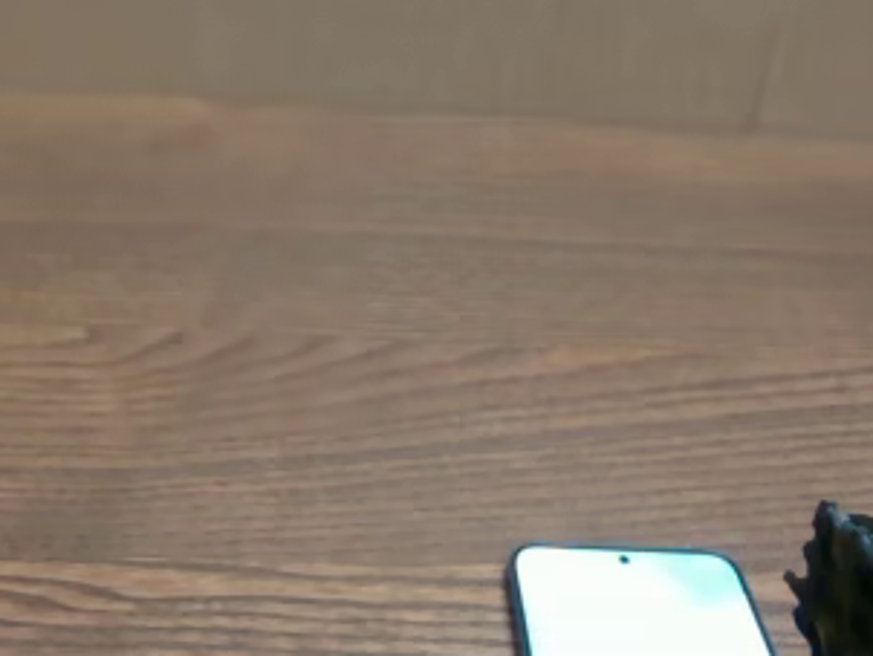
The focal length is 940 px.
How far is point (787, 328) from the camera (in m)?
0.44
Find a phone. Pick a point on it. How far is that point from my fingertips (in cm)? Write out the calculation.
Where the fingertips would meet: pixel (360, 550), depth ≈ 9.5 cm
Phone: pixel (646, 648), depth ≈ 27.9 cm
Forward = object depth - fingertip depth = 27.9 - 9.5 = 18.4 cm
Right of the fingertips ≈ 8.3 cm
Down from the fingertips ≈ 9.5 cm
Straight-line distance = √(forward² + right² + down²) = √(18.4² + 8.3² + 9.5²) = 22.3 cm
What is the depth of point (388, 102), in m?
0.63
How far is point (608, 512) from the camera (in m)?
0.33
